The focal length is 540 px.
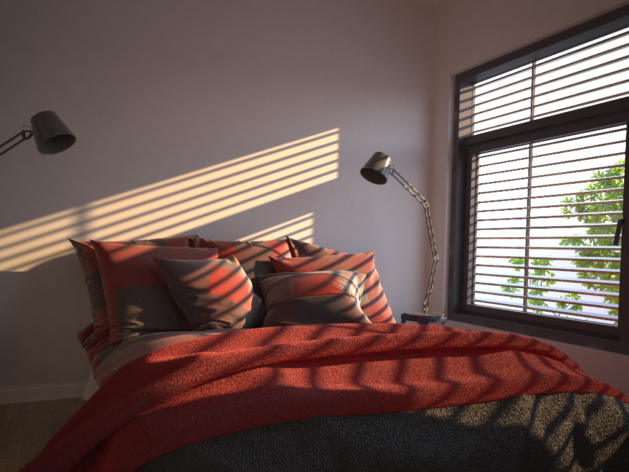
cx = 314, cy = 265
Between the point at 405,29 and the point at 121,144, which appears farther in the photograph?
the point at 405,29

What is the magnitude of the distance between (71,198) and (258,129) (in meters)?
1.32

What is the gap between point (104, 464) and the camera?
154 cm

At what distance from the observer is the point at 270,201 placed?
387 centimetres

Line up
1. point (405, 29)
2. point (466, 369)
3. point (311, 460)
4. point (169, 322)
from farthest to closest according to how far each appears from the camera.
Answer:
point (405, 29), point (169, 322), point (466, 369), point (311, 460)

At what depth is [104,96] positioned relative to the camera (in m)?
3.37

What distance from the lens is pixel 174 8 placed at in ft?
11.6

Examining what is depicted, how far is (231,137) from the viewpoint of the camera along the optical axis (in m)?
3.73

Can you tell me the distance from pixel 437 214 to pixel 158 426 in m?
3.35

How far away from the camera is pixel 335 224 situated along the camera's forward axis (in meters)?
4.11

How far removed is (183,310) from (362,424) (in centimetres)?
145

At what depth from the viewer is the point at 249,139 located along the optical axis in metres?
3.79

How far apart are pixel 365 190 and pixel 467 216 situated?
84 centimetres

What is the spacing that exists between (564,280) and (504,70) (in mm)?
1615

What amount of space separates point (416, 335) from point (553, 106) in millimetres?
2384

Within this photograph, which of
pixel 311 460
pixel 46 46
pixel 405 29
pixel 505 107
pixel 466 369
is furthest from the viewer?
pixel 405 29

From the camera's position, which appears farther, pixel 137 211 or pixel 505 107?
pixel 505 107

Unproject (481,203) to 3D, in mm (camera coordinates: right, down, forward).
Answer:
(1291, -486, 4210)

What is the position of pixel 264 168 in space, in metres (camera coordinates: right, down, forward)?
(-0.35, -0.69, 3.85)

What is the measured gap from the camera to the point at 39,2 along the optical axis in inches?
126

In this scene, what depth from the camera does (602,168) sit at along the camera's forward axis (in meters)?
3.29

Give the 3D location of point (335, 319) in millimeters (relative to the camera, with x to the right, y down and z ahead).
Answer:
(108, 281, 2867)

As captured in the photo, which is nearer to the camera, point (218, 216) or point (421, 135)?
point (218, 216)
